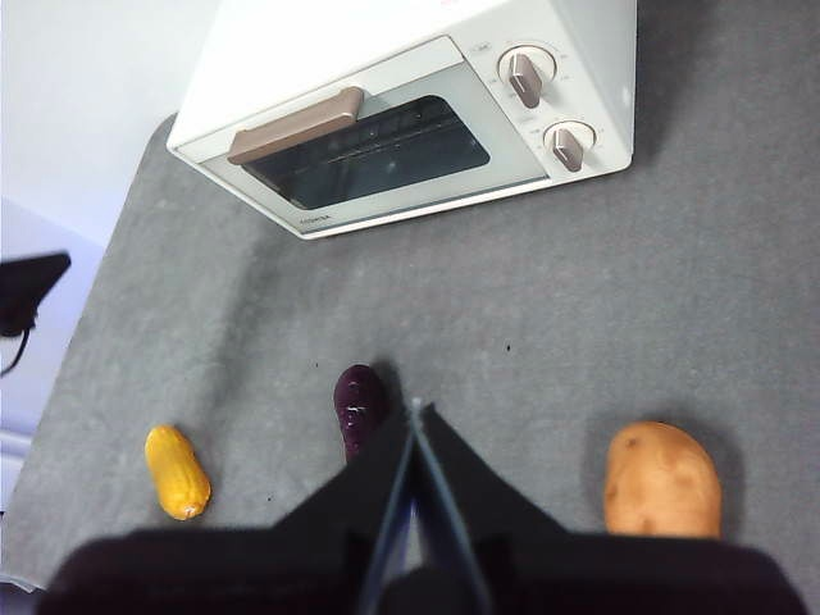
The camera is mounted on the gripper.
[INFO] TCP correction for the potato at (661, 492): right: 136 millimetres, then down: 143 millimetres
[INFO] remaining gripper advance to the potato at (661, 492): 150 millimetres
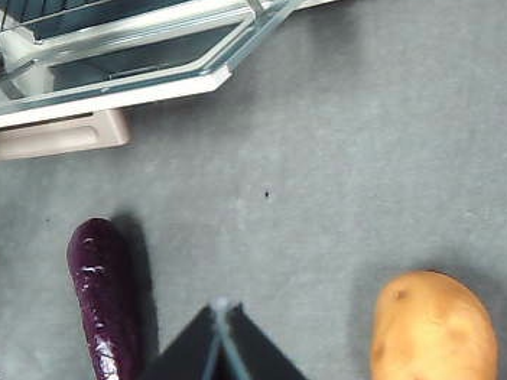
[INFO] TCP correction for the potato at (435, 341): right: 106 millimetres, then down: 116 millimetres
[INFO] remaining gripper advance to the purple eggplant at (97, 250): 333 millimetres
